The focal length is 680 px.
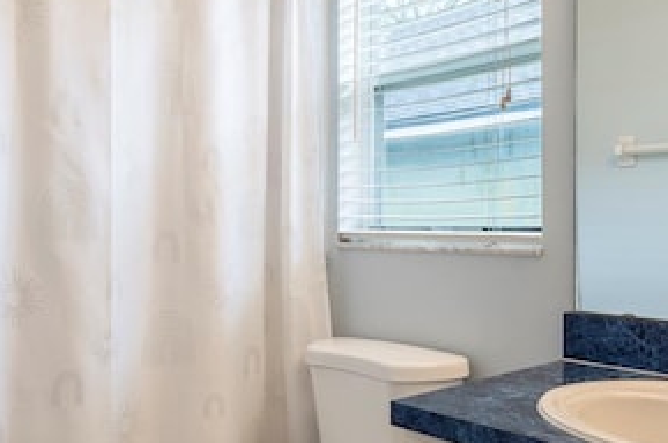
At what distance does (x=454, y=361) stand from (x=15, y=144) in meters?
1.11

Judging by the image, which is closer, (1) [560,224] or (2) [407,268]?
(1) [560,224]

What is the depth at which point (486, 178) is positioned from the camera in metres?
1.68

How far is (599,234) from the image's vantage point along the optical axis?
1.43 metres

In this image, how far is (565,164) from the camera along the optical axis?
1.51m

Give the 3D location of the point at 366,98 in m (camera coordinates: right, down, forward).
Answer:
(0.09, -0.35, 1.97)

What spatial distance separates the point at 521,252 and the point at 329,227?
0.65 metres

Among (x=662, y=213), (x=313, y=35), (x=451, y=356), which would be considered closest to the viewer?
(x=662, y=213)

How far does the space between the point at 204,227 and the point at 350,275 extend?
453 millimetres

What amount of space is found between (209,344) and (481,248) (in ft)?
2.45

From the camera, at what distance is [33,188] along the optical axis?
1531mm

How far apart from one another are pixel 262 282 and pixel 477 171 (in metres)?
0.66

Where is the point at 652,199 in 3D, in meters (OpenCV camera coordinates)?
(0.63, -0.04, 1.37)

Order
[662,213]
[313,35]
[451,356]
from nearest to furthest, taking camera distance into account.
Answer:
[662,213] → [451,356] → [313,35]

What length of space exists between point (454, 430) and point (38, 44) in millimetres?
1211

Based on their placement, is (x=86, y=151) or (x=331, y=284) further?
(x=331, y=284)

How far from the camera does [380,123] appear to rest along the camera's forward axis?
1955mm

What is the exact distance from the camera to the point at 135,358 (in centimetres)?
168

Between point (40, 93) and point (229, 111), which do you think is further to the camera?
point (229, 111)

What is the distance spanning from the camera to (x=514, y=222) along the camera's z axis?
5.32 ft

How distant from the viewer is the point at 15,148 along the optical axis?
1.51 metres

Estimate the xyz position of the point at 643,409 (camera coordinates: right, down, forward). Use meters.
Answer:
(0.53, 0.33, 1.18)

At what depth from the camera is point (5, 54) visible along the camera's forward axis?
1.49m
